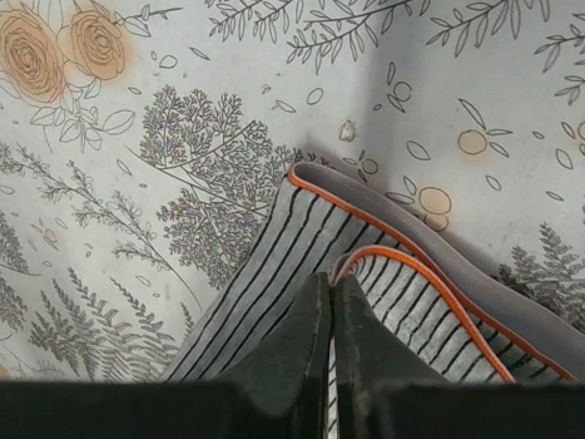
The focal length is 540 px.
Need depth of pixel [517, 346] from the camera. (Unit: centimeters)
It's roughly 17.6 cm from the lens.
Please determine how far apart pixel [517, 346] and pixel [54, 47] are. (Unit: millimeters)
~210 mm
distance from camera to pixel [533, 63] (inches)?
Estimated at 5.6 in.
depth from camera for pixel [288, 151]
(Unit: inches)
Roughly 7.6 in.
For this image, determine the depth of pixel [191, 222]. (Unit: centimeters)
It's roughly 23.4 cm from the lens.
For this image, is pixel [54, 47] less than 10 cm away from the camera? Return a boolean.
false
